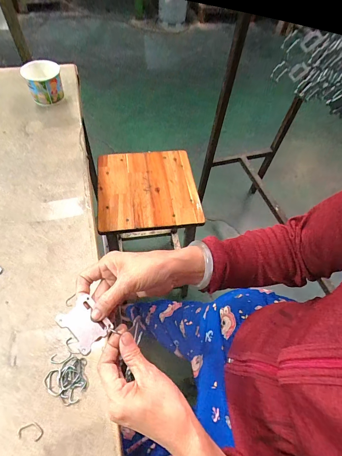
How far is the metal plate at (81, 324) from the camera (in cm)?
28.6
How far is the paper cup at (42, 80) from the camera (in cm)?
68.5
